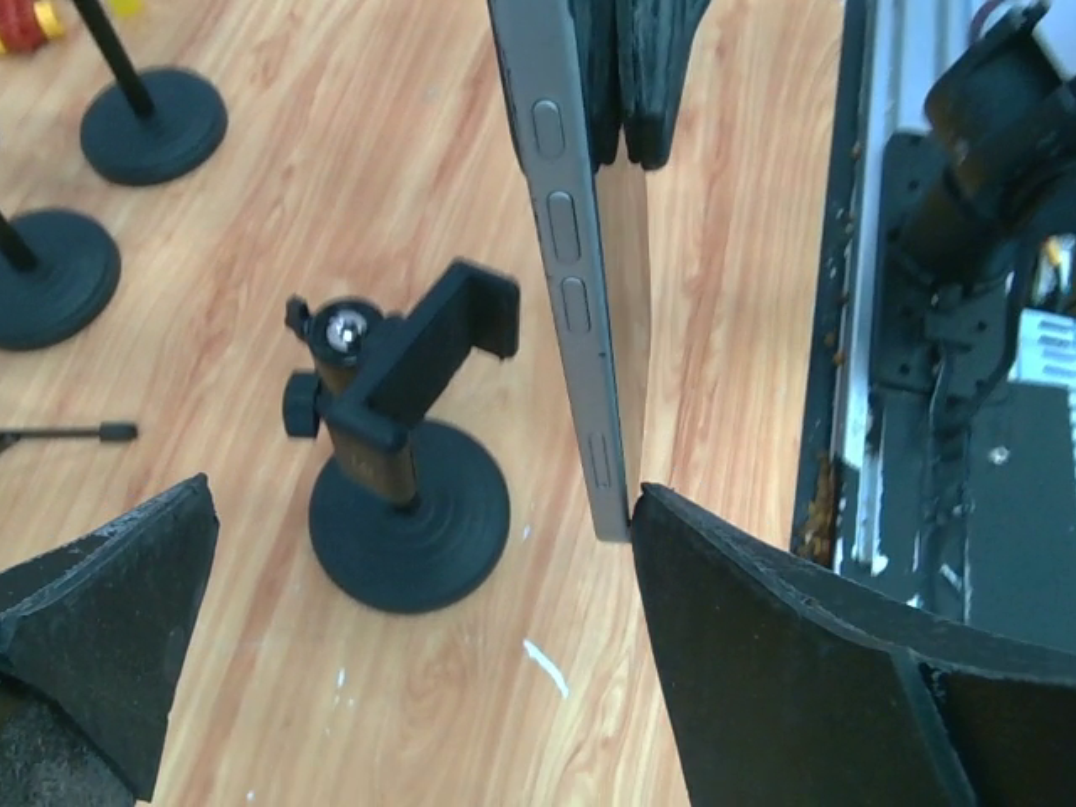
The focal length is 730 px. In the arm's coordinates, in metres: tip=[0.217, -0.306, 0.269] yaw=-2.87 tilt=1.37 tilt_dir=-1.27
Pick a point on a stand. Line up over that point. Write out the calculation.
Stand: at (394, 453)
Where the gripper would land: (487, 669)
Gap right in the image ≈ -0.013 m
Gap up in the image ≈ 0.027 m
Image right, in the arm's axes = (cos(yaw), sin(yaw)) = (cos(-2.87), sin(-2.87)) = (-0.963, -0.268)
Image up, in the arm's axes = (-sin(yaw), cos(yaw)) = (0.268, -0.963)
Move = gap right * image right + gap up * image up = -0.013 * (-0.963, -0.268) + 0.027 * (0.268, -0.963) = (0.020, -0.023) m
Target = tip + move = (0.217, -0.306) + (0.020, -0.023) = (0.237, -0.329) m
Length of the move = sqrt(0.020^2 + (-0.023)^2) = 0.030 m
Lined up before the move (within 0.02 m)? 0.030 >= 0.02, so no
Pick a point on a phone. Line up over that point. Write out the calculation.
Phone: at (552, 34)
Where the gripper would land: (487, 669)
Gap right in the image ≈ 0.025 m
Gap up in the image ≈ 0.019 m
Image right, in the arm's axes = (cos(yaw), sin(yaw)) = (cos(-2.87), sin(-2.87)) = (-0.963, -0.268)
Image up, in the arm's axes = (-sin(yaw), cos(yaw)) = (0.268, -0.963)
Move = gap right * image right + gap up * image up = 0.025 * (-0.963, -0.268) + 0.019 * (0.268, -0.963) = (-0.019, -0.025) m
Target = tip + move = (0.217, -0.306) + (-0.019, -0.025) = (0.198, -0.331) m
Length of the move = sqrt((-0.019)^2 + (-0.025)^2) = 0.031 m
Lined up before the move (within 0.02 m)? 0.031 >= 0.02, so no
